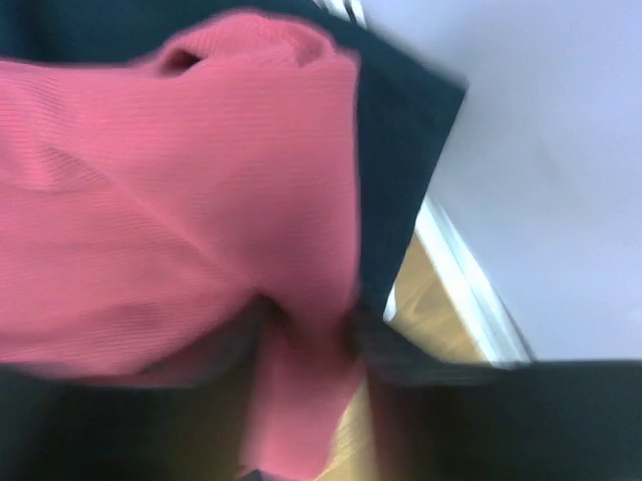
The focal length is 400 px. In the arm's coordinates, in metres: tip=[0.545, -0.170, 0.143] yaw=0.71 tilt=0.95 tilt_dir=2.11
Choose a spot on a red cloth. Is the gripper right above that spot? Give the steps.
Red cloth: at (177, 184)
Spot straight below the gripper: (309, 294)
Offset right in the image ≈ -0.042 m
Offset up in the image ≈ 0.034 m
Image right, in the arm's axes = (cos(yaw), sin(yaw)) = (cos(0.71), sin(0.71)) = (0.758, 0.652)
Image up, in the arm's axes = (-sin(yaw), cos(yaw)) = (-0.652, 0.758)
Move = offset right * image right + offset up * image up = -0.042 * (0.758, 0.652) + 0.034 * (-0.652, 0.758) = (-0.054, -0.002) m
Goal = tip + move = (0.545, -0.170) + (-0.054, -0.002) = (0.491, -0.172) m
Distance to move = sqrt((-0.054)^2 + (-0.002)^2) = 0.054 m
Lined up (within 0.02 m)? 0.054 >= 0.02, so no
